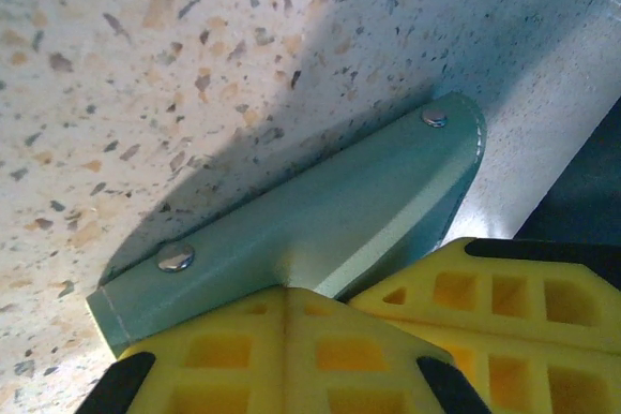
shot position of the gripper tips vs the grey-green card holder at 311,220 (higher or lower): lower
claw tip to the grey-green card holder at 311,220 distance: 2.3 centimetres
